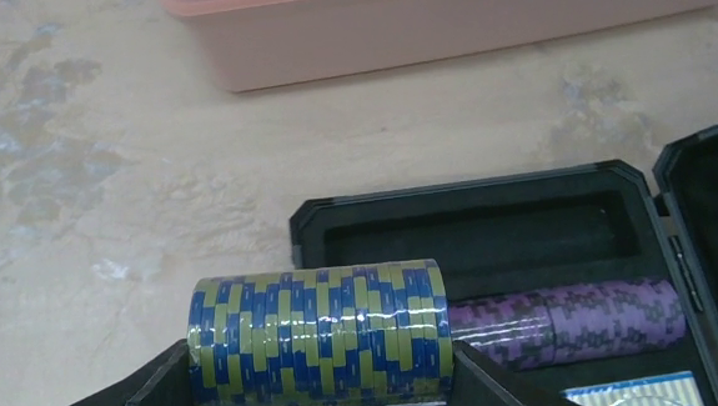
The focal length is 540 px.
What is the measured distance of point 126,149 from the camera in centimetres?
38.1

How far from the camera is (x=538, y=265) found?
32.3 cm

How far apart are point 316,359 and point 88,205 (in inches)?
11.89

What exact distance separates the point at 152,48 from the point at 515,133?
0.280m

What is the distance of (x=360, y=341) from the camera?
4.84 inches

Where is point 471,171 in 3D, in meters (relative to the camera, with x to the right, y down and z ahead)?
(0.077, -0.021, 0.380)

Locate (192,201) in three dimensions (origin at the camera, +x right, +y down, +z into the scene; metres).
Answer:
(-0.114, -0.001, 0.367)

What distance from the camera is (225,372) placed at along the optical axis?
0.122m

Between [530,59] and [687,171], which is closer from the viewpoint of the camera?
[687,171]

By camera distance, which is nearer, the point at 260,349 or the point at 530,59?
the point at 260,349

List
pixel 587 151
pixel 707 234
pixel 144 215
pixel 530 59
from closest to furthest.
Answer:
1. pixel 707 234
2. pixel 144 215
3. pixel 587 151
4. pixel 530 59

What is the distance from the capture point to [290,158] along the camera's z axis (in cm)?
38.1

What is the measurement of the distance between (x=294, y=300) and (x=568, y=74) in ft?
1.154

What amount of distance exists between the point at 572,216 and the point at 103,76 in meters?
0.347

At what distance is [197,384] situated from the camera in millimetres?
125

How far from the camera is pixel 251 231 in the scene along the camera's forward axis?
360mm

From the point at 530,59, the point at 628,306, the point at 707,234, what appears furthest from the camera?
the point at 530,59

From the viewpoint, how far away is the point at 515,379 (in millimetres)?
103

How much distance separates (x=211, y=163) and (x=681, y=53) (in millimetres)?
359

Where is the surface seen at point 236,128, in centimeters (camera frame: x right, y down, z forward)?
(-8.9, -5.4, 38.9)

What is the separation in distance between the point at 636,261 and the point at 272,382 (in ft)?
0.821

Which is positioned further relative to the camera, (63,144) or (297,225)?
(63,144)

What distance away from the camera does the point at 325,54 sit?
36.2 cm
